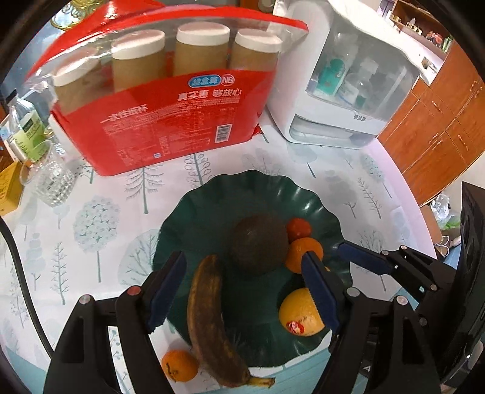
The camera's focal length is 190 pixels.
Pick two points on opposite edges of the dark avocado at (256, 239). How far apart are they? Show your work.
Actual size ≈ 6.0 cm
Edge pixels: (251, 216), (265, 273)
Size in pixels = √((265 - 251)² + (273 - 216)²) = 59 px
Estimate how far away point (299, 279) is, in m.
0.212
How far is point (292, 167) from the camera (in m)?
0.302
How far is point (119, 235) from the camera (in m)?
0.206
